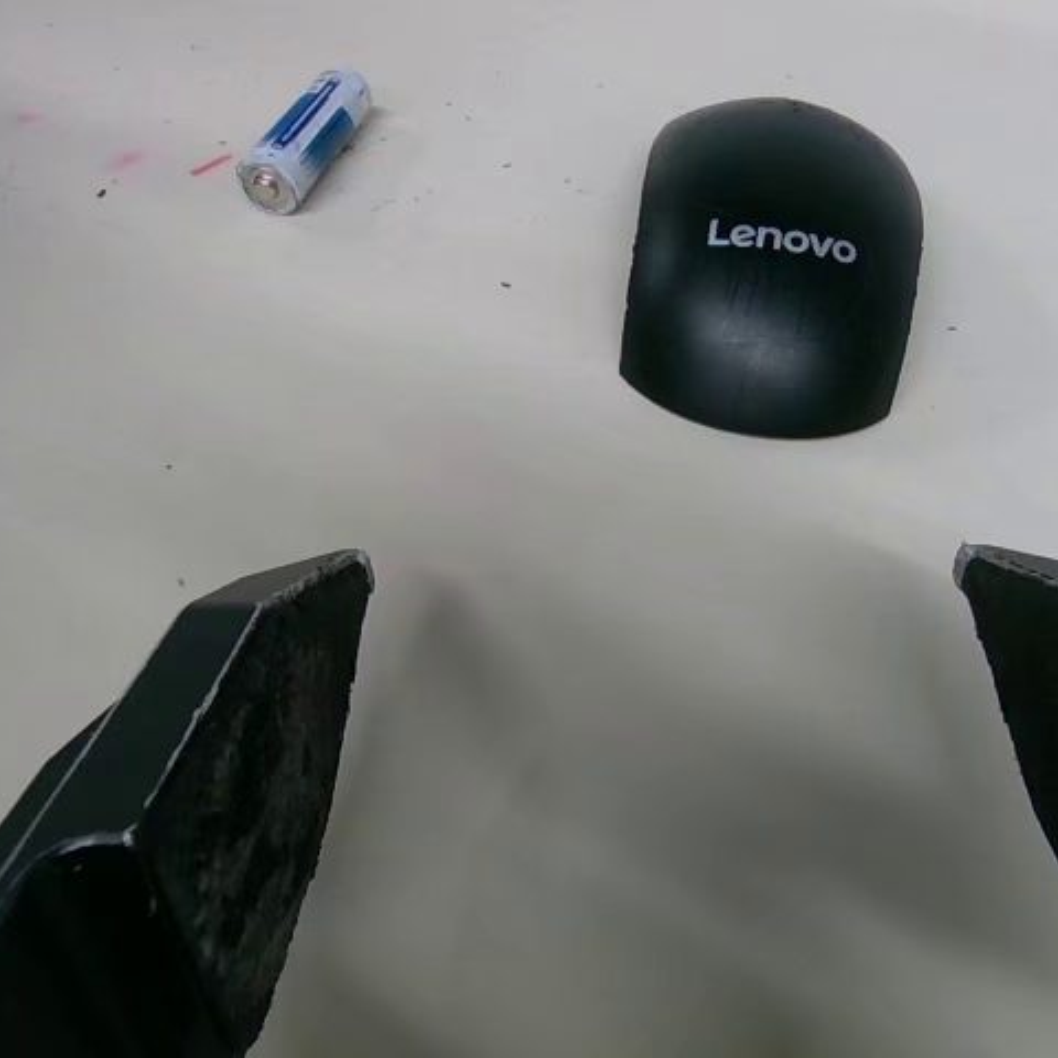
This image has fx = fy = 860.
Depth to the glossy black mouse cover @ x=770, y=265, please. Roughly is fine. 14 cm from the camera.
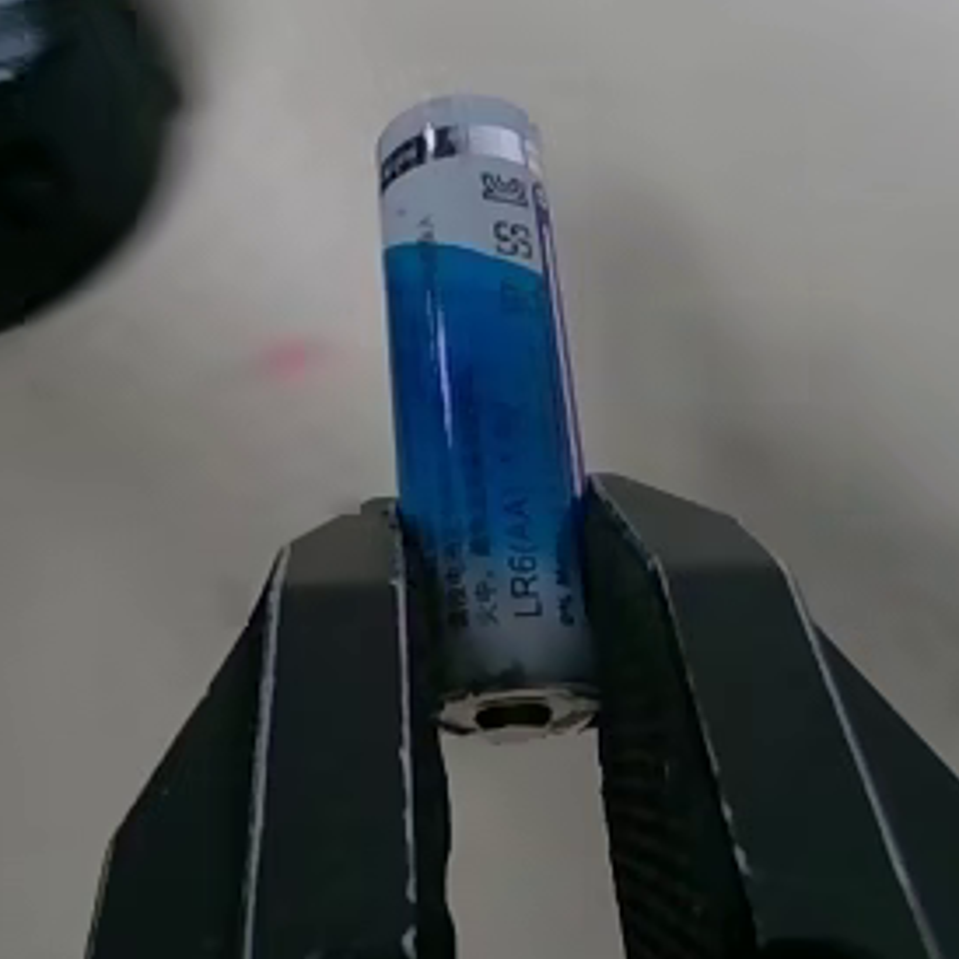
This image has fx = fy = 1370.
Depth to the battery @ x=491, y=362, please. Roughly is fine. 10 cm from the camera.
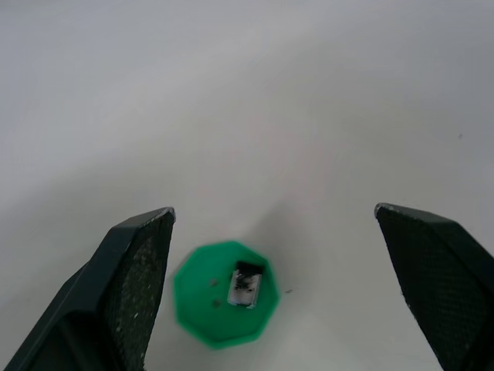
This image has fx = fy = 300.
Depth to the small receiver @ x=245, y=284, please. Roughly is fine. 14 cm from the camera.
